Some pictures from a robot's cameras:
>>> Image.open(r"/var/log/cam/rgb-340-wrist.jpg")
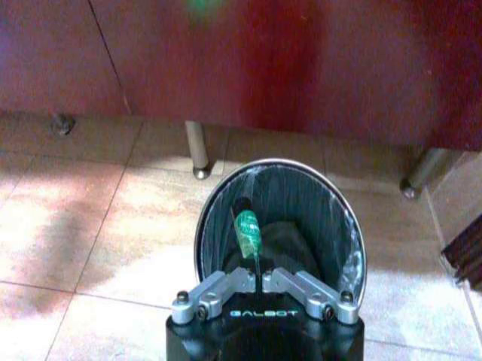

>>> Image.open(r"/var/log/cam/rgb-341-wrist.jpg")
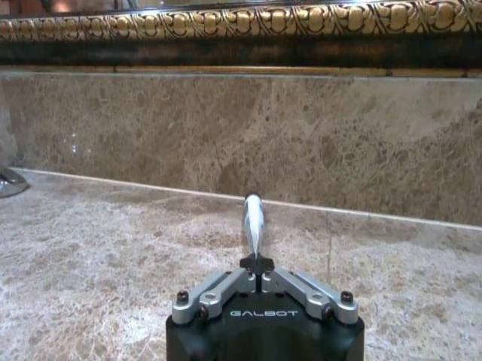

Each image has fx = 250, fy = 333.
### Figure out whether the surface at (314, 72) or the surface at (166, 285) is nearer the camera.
The surface at (166, 285).

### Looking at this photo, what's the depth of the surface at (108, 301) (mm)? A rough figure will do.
Roughly 192 mm.

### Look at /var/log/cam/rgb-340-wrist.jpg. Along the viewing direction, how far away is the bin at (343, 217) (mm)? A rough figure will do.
Roughly 372 mm.

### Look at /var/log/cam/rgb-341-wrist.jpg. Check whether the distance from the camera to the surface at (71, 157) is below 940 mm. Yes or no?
Yes.

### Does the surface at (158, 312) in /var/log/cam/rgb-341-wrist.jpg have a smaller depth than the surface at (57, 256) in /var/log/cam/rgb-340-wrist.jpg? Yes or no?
Yes.

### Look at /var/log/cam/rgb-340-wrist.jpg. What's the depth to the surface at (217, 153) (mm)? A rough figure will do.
Roughly 791 mm.

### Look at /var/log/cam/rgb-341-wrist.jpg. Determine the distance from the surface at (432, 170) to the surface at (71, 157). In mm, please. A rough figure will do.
Roughly 507 mm.

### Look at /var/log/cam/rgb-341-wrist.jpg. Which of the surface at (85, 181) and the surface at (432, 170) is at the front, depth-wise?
The surface at (432, 170).

